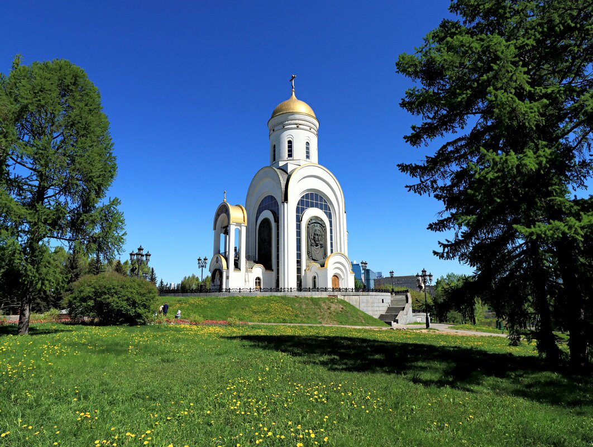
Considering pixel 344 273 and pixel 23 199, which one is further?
pixel 344 273

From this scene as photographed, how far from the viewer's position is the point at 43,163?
13.1 metres

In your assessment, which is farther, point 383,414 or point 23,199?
point 23,199

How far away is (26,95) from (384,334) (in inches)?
734

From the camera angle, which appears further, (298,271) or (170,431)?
(298,271)

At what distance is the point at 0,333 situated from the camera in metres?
13.8

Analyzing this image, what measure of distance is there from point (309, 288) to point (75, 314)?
21.2m

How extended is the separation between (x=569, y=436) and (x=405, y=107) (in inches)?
317

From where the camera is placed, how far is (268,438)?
4.65m

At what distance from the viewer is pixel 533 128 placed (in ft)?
26.9

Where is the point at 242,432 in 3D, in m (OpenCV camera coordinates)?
(-0.73, 2.81, 4.82)

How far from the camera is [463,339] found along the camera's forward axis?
17.7 m

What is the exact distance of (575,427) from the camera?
5.34 m

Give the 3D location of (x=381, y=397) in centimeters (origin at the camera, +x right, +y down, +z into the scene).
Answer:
(152, 312, 641)

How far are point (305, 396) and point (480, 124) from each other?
8542mm

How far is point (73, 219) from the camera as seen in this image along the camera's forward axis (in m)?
14.3

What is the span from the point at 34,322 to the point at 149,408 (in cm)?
1801

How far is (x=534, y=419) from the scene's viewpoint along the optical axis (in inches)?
221

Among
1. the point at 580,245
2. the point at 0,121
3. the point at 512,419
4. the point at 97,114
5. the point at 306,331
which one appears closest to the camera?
the point at 512,419

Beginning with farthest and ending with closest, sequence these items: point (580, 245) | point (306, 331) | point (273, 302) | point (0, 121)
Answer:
point (273, 302) > point (306, 331) > point (0, 121) > point (580, 245)

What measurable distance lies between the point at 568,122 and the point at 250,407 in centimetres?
951

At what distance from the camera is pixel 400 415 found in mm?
5641

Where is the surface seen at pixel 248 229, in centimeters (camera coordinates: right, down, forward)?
(-595, 72, 4403)
